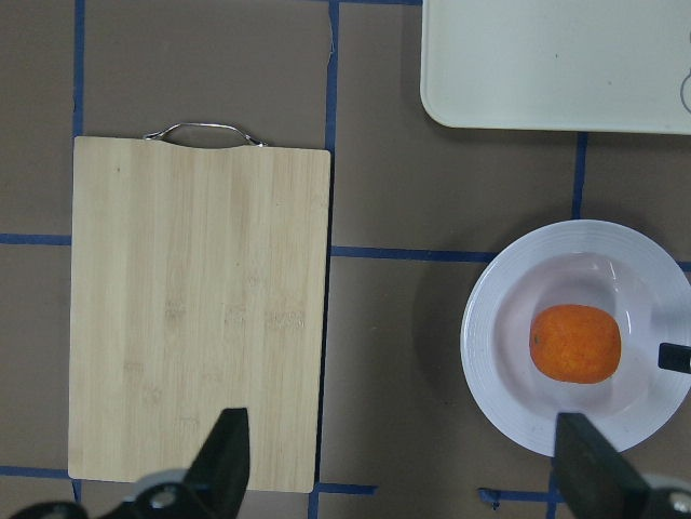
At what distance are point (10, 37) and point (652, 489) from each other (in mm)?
594

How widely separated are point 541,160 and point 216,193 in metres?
0.31

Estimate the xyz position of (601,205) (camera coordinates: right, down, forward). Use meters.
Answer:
(0.245, -0.054, 0.485)

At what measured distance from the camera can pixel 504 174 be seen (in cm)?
48.2

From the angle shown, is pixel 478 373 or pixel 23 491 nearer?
pixel 478 373

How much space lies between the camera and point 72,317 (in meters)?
0.48

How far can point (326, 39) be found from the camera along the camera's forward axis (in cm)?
47.3

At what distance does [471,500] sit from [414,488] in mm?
59

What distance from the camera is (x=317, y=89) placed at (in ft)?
1.56

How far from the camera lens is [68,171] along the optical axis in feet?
1.58

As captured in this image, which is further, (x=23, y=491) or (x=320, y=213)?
(x=23, y=491)

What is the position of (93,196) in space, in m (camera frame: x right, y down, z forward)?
(-0.241, -0.062, 0.472)

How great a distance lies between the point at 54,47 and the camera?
47.4cm

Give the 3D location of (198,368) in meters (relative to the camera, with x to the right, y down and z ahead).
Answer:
(-0.145, 0.103, 0.484)

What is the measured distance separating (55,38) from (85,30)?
0.03 m

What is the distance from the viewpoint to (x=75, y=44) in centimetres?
47.4

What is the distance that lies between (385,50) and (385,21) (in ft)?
0.09

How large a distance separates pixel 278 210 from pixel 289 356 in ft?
0.46

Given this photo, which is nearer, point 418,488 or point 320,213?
point 320,213

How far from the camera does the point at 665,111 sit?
475 mm

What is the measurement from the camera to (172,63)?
47.5cm
